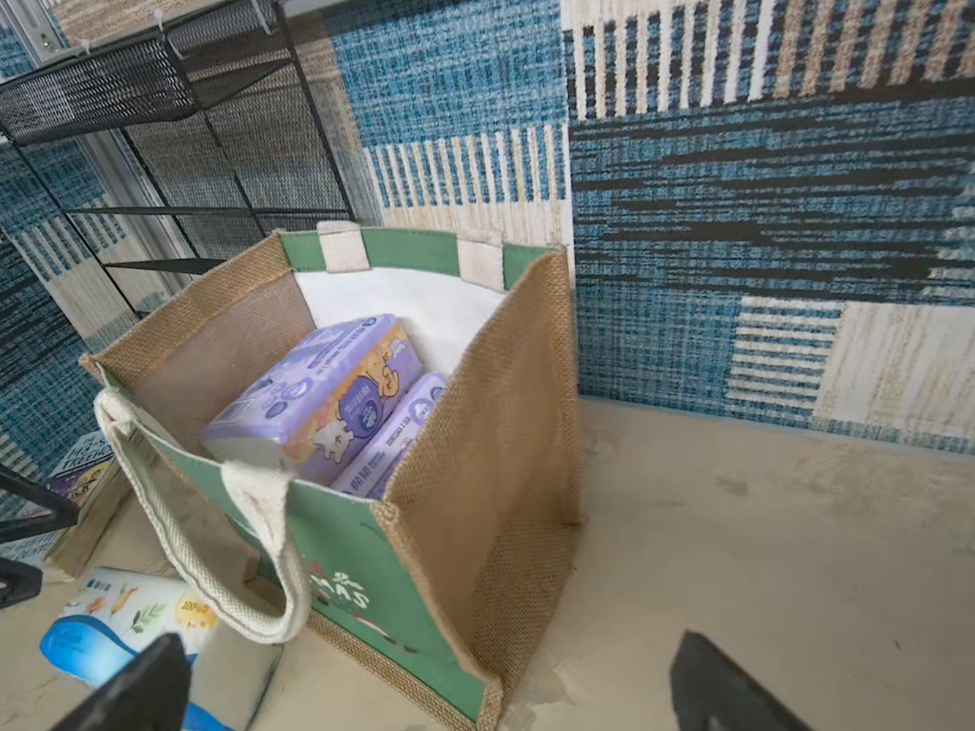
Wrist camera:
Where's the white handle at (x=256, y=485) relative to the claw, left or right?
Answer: Left
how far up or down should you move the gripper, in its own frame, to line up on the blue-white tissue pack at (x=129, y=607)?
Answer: Down 19.4 cm
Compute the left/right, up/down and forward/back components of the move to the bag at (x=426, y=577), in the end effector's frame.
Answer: Left 0.3 cm, down 7.0 cm and forward 8.9 cm
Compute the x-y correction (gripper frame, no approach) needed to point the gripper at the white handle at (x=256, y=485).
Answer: Left 7.1 cm and down 3.3 cm
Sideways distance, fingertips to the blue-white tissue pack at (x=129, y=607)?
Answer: Left 21.3 cm
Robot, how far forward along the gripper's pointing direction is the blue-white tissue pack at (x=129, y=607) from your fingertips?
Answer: ~18.1 cm
